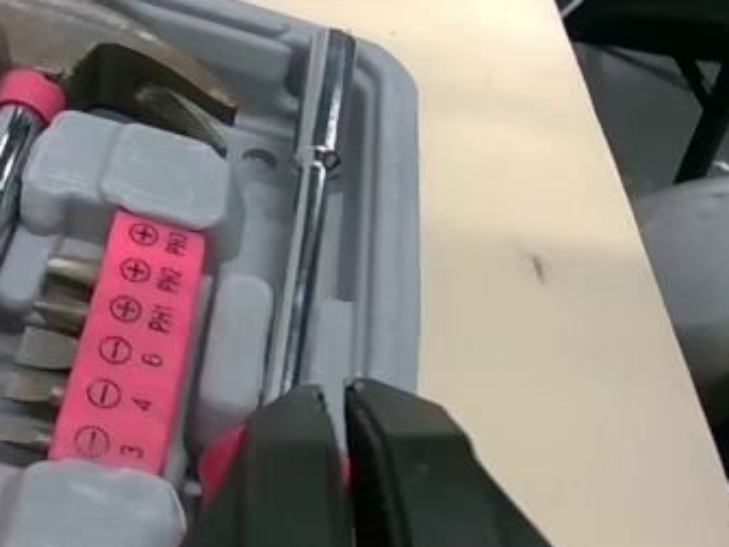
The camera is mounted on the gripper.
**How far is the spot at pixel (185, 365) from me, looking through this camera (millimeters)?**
122 mm

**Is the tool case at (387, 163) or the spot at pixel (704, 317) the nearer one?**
the tool case at (387, 163)

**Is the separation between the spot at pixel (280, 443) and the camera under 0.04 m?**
no

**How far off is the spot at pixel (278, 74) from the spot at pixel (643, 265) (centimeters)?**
9.6 cm

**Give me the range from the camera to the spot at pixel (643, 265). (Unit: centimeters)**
20.8 cm

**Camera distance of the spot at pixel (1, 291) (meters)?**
0.125 m

